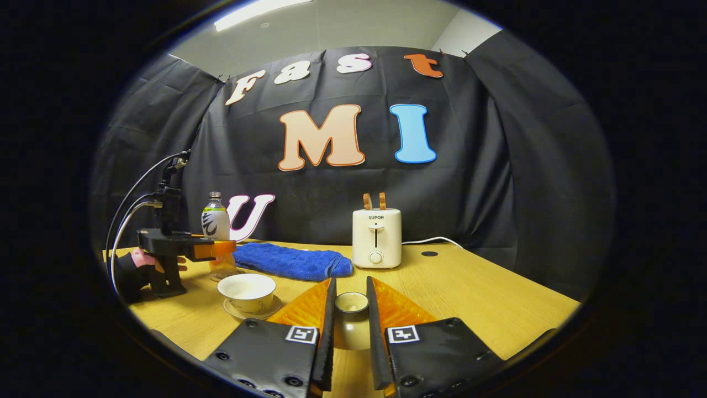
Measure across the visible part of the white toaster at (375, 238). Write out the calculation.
Actual size ≈ 12.5 cm
Edges: (352, 238), (401, 238)
Size in pixels = 401 - 352 = 49 px
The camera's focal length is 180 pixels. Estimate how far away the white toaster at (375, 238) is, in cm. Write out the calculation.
Depth = focal length · actual size / size in pixels = 180 · 12.5 / 49 = 45.9 cm
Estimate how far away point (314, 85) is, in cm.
70.9
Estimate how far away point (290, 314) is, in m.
0.081
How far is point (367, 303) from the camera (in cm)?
10.7
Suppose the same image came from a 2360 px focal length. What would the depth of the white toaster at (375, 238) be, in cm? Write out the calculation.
Depth = focal length · actual size / size in pixels = 2360 · 12.5 / 49 = 602.0 cm
